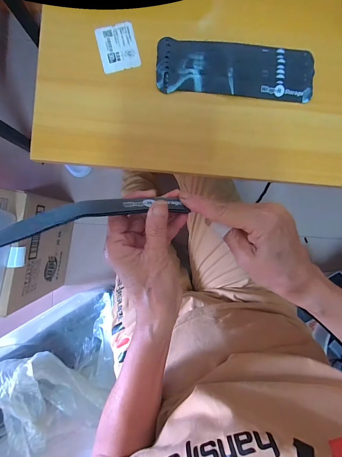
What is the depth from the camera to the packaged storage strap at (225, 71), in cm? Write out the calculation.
Edge pixels: (156, 65), (314, 76)
True size across the view ≈ 20.5 cm
Apparent size = √((314 - 156)² + (76 - 65)²) = 158 px
Focal length ≈ 240 px
Distance = focal length · true size / apparent size = 240 · 20.5 / 158 = 31.1 cm
